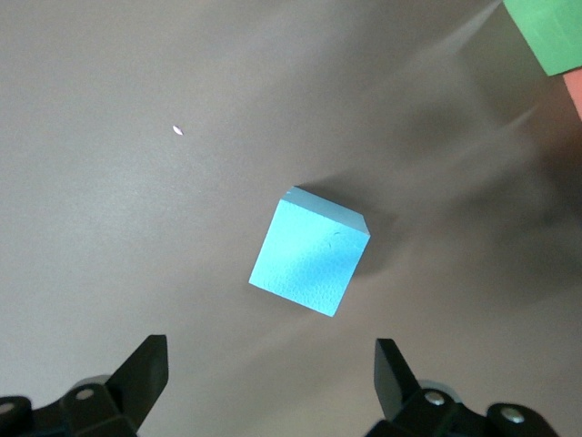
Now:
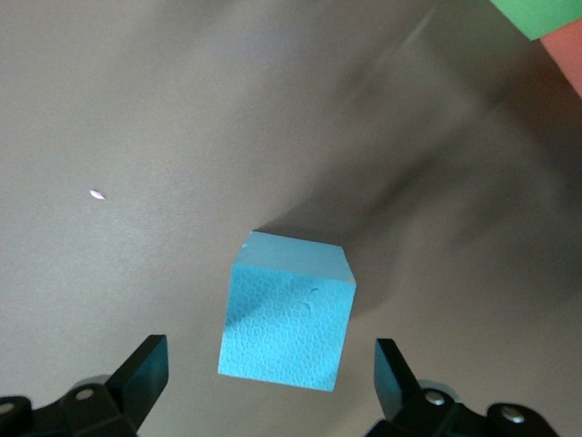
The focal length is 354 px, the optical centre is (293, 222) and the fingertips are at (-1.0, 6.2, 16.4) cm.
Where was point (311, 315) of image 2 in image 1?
[330, 252]
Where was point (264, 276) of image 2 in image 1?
[301, 214]
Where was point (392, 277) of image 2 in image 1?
[398, 248]
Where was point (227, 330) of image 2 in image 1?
[264, 250]
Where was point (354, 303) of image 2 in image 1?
[364, 255]
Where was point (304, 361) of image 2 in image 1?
[316, 288]
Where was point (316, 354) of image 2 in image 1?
[327, 284]
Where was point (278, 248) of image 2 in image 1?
[313, 201]
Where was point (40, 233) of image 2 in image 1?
[125, 152]
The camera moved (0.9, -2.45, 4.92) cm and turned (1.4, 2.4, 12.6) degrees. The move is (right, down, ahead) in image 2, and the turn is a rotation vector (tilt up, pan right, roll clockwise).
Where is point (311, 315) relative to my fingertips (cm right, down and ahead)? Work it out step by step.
In image 1: (330, 252)
Lens distortion: small
With the camera's turn undone = (330, 252) rotated by (-1.4, -2.4, -12.6) degrees = (322, 253)
Disparity in y = 253 - 315 = -62 px
Pixels from centre = 253 - 222 = 31 px
Depth = (focal length * move down - pixels from centre * move ahead) / disparity = (354 * (-2.45) - 31 * 4.92) / (-62) = (-867.3 - 152.52) / (-62) = -1019.82 / (-62) = 16.4 cm
Right of the camera = (x - centre x) * depth / focal length = (311 - 293) * 16.4 / 354 = 0.8 cm
Down from the camera = (y - centre y) * depth / focal length = (315 - 222) * 16.4 / 354 = 4.3 cm
Offset = (right, down, depth) - fingertips = (0.8, 4.3, 16.4) - (-1.0, 6.2, 16.4) = (1.8, -1.9, 0.0) cm
Would closing now pinch that exact spot? no
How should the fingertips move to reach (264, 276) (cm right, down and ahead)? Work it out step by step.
In image 1: (301, 214)
Lens distortion: small
With the camera's turn undone = (301, 214) rotated by (-1.4, -2.4, -12.6) degrees = (285, 223)
Disparity in y = 223 - 276 = -53 px
Pixels from centre = 223 - 222 = 1 px
Depth = (focal length * move down - pixels from centre * move ahead) / disparity = (354 * (-2.45) - 1 * 4.92) / (-53) = (-867.3 - 4.92) / (-53) = -872.22 / (-53) = 16.5 cm
Right of the camera = (x - centre x) * depth / focal length = (264 - 293) * 16.5 / 354 = -1.4 cm
Down from the camera = (y - centre y) * depth / focal length = (276 - 222) * 16.5 / 354 = 2.5 cm
Offset = (right, down, depth) - fingertips = (-1.4, 2.5, 16.5) - (-1.0, 6.2, 16.4) = (-0.4, -3.7, 0.1) cm
Would closing now pinch that exact spot? no
